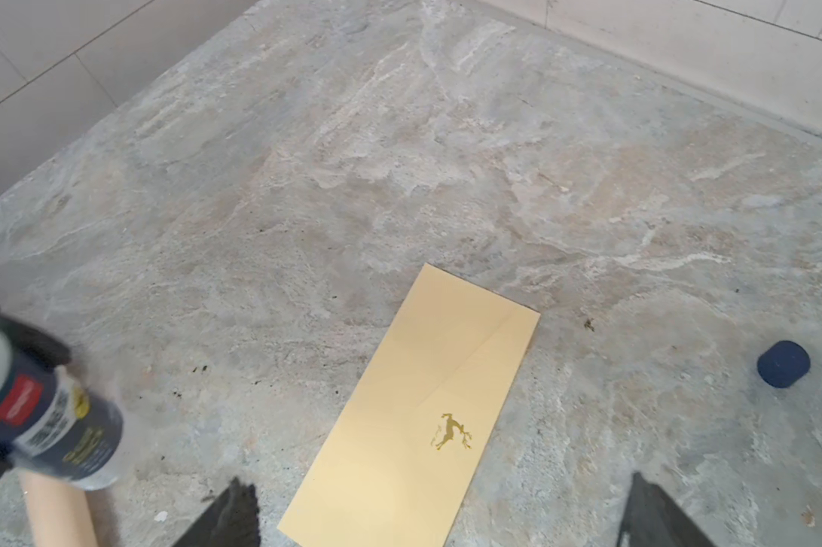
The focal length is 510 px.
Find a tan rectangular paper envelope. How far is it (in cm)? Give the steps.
Pixel: (383, 489)
Opposite edges: (343, 409), (475, 468)
Apparent span = sqrt((475 - 343)^2 + (468 - 409)^2) = 145 px
Actual span ≈ 10.8 cm
Depth = focal length * actual span / apparent span = 510 * 10.8 / 145 = 38.0 cm
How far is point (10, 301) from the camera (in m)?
0.488
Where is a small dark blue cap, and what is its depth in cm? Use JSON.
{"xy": [784, 364], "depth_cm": 35.6}
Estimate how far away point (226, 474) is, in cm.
38.2
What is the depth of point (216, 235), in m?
0.502
